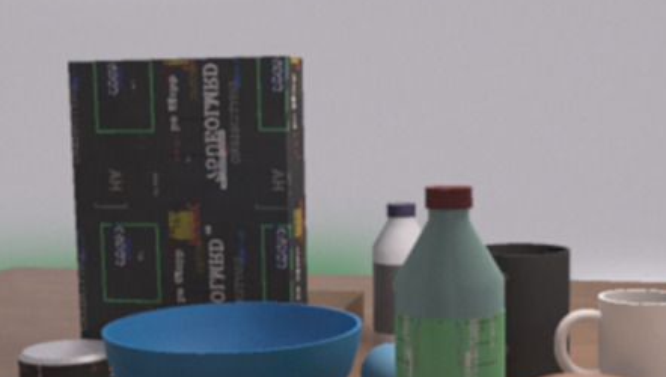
- Ranking the point at (427, 282) and the point at (250, 320) by distance from the camera, which comes out farther?
= point at (250, 320)
- Tell me how far it is between the point at (427, 282) and the box seen at (187, 184). [centimetres]
= 38.7
- The point at (73, 278) from the point at (327, 297), distance, in centimetres?
= 56.5
